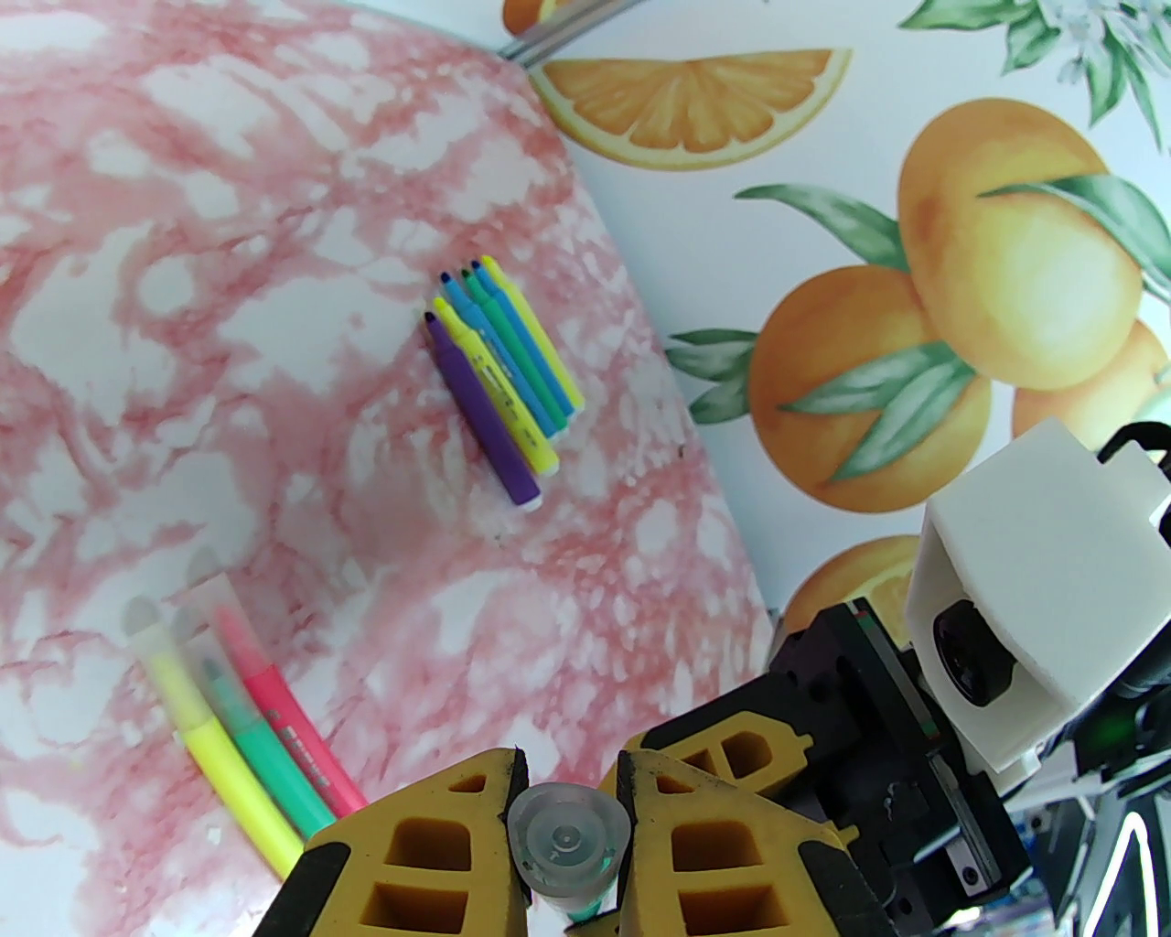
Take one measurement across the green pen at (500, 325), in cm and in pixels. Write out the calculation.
Real size: about 11.6 cm
Endpoints: (465, 269), (565, 427)
Apparent size = sqrt((565 - 465)^2 + (427 - 269)^2) = 187 px
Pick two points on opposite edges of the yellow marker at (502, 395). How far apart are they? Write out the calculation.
Real size: about 11.9 cm
Endpoints: (443, 298), (551, 474)
Apparent size = sqrt((551 - 443)^2 + (474 - 298)^2) = 206 px
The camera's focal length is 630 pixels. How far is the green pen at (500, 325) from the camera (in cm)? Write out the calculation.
Depth = focal length * real size / apparent size = 630 * 11.6 / 187 = 39.1 cm
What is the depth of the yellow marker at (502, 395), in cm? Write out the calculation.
Depth = focal length * real size / apparent size = 630 * 11.9 / 206 = 36.4 cm
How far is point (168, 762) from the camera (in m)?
0.15
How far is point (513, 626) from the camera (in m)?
0.32
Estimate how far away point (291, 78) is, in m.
0.28
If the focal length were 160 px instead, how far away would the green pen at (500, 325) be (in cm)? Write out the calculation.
Depth = focal length * real size / apparent size = 160 * 11.6 / 187 = 9.9 cm
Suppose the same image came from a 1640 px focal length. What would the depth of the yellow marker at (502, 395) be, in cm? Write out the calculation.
Depth = focal length * real size / apparent size = 1640 * 11.9 / 206 = 94.7 cm
